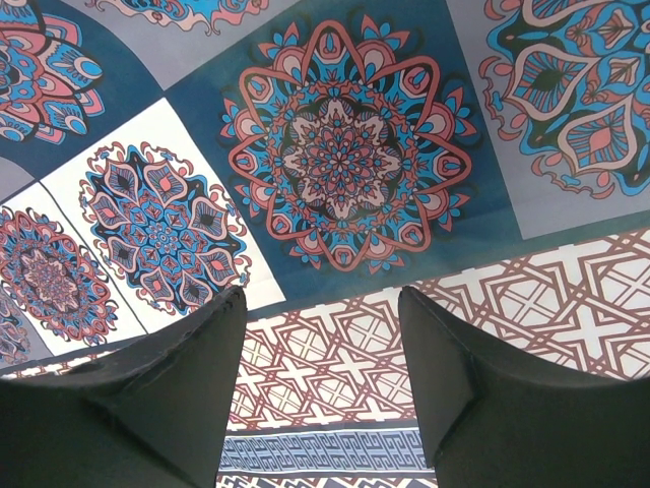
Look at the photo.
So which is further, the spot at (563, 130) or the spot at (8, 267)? The spot at (8, 267)
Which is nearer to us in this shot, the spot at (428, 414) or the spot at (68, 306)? The spot at (428, 414)
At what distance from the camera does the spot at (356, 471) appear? 259 mm
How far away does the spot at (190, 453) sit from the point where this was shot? 87 mm
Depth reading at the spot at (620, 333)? 160 mm
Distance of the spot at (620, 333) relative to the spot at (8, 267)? 371 mm
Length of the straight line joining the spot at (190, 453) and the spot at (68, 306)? 247 mm
